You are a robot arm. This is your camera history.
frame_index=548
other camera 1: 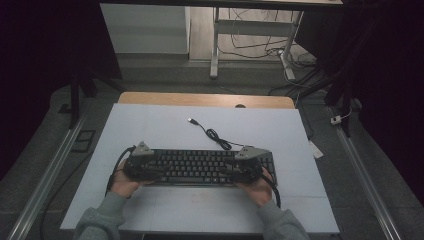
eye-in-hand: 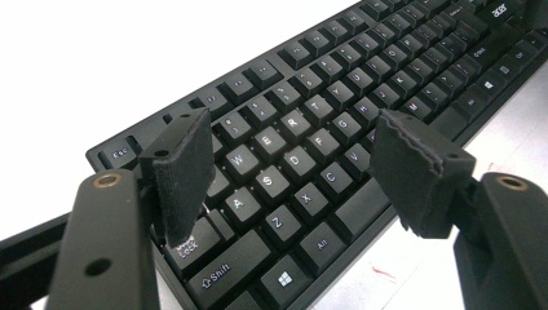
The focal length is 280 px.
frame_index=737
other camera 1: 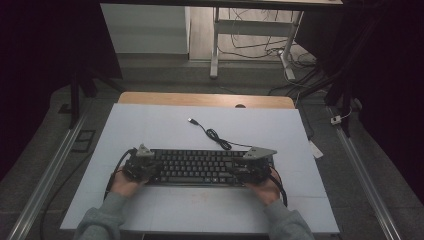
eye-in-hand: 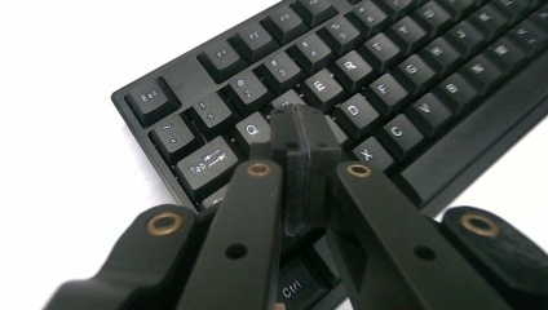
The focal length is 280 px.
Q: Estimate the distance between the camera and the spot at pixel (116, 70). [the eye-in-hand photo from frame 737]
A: roughly 5.8 inches
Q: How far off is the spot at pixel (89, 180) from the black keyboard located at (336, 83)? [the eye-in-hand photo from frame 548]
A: roughly 5.7 inches
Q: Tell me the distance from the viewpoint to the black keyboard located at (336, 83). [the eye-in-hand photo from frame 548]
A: roughly 6.9 inches
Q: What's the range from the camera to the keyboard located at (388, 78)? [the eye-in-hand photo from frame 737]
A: roughly 5.1 inches
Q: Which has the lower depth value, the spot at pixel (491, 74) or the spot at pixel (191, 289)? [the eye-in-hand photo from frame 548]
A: the spot at pixel (191, 289)
